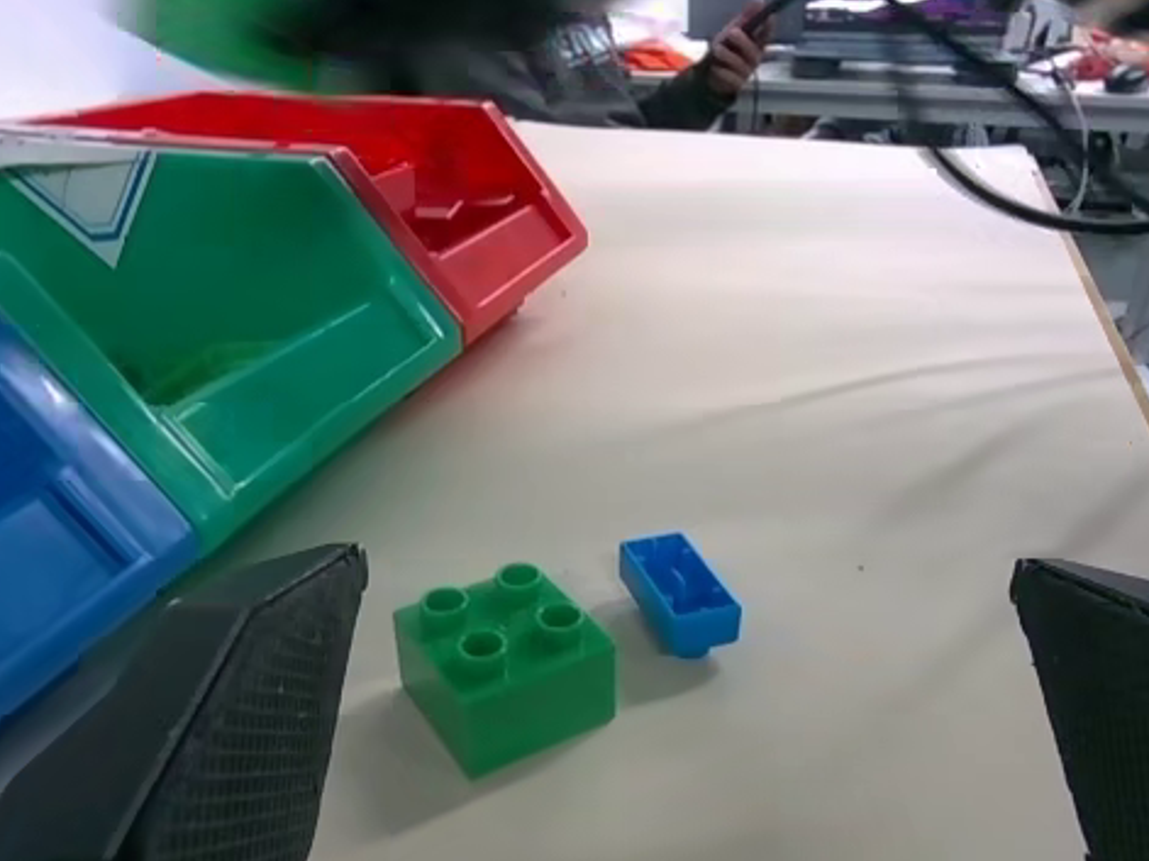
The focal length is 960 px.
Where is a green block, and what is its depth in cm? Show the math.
Location: (503, 659)
Opposite edges: (416, 701), (596, 625)
Apparent size = sqrt((596 - 416)^2 + (701 - 625)^2) = 195 px
Actual size: about 3.8 cm
Distance = focal length * actual size / apparent size = 960 * 3.8 / 195 = 18.7 cm
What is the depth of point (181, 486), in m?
0.186
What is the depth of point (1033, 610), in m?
0.102
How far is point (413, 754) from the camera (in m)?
0.179
